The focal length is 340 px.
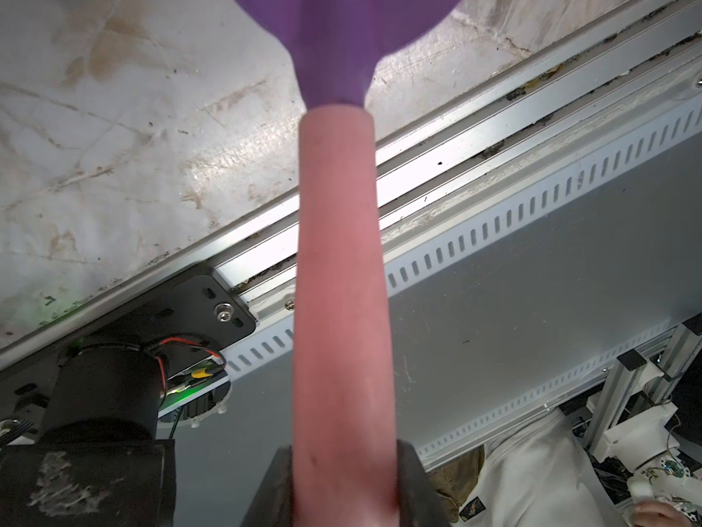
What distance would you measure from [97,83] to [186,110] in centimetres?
3.8

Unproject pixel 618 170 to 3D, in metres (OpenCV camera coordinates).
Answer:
(0.232, -0.075, 0.302)

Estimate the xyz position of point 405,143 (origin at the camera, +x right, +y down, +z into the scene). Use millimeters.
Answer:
(35, -73, 227)

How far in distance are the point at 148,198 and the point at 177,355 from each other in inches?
4.60

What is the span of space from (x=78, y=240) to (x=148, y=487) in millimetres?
136

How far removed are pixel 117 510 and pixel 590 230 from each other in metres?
0.416

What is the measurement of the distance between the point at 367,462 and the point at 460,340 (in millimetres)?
342

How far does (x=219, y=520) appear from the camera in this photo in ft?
1.546

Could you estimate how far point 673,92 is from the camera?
0.268 m

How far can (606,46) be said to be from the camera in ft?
0.755

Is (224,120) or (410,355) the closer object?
(224,120)

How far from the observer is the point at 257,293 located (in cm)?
26.0

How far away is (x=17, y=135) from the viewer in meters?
0.162

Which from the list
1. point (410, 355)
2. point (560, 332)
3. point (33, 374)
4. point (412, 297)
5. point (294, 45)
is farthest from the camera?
point (560, 332)

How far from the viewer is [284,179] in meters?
0.216

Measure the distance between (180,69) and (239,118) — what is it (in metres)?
0.033

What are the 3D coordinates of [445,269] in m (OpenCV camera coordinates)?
(0.084, 0.006, 0.308)

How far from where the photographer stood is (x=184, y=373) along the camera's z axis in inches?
10.61

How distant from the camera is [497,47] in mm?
208

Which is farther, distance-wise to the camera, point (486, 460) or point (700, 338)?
point (486, 460)

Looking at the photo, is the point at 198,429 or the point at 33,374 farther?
the point at 198,429

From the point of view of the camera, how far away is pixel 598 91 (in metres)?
0.249

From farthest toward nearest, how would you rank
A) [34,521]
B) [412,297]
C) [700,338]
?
[700,338] > [412,297] > [34,521]
